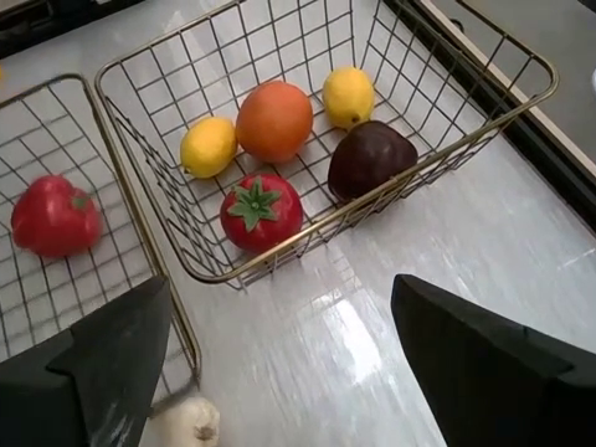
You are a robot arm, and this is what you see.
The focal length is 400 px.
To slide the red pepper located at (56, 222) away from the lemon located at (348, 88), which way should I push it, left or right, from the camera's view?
left
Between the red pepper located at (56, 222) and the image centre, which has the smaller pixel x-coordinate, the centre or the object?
the object
